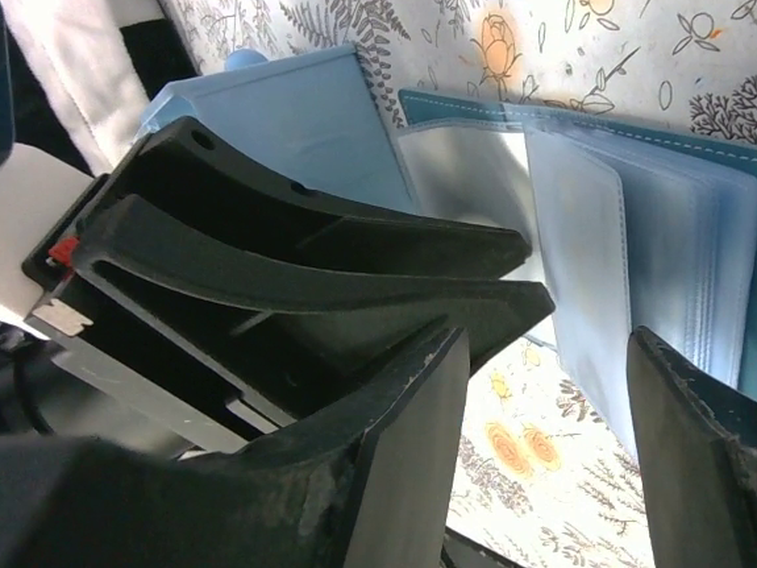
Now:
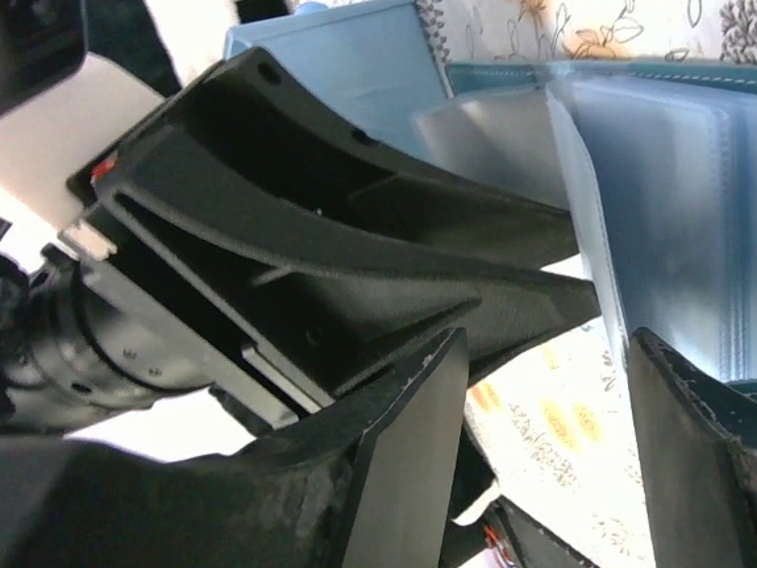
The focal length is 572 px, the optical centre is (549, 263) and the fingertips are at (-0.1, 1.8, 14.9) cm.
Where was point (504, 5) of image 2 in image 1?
[465, 68]
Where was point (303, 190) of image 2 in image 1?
[258, 243]
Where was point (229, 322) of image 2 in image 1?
[214, 376]
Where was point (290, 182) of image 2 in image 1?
[245, 237]
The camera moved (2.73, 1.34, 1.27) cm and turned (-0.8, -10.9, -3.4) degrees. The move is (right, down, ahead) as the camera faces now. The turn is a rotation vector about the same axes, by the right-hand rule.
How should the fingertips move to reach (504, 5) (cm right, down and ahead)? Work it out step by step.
Same point in image 1: (465, 68)
Lens distortion: small
With the camera's turn undone = (465, 68) rotated by (0.8, 10.9, 3.4) degrees = (586, 59)
Disparity in x = 586 - 504 = 82 px
Pixels from centre = 586 - 549 = 37 px
Depth = (focal length × move right - pixels from centre × move ahead) / disparity = (572 × 2.73 - 37 × 1.27) / 82 = (1561.56 - 46.99) / 82 = 1514.57 / 82 = 18.5 cm
Right of the camera = (x - centre x) × depth / focal length = (504 - 549) × 18.5 / 572 = -1.5 cm
Down from the camera = (y - centre y) × depth / focal length = (5 - 263) × 18.5 / 572 = -8.3 cm
From the fingertips = (right, down, depth) - fingertips = (-1.5, -8.3, 18.5) - (-0.1, 1.8, 14.9) = (-1.4, -10.1, 3.6) cm
Is that point where the fingertips would close? no
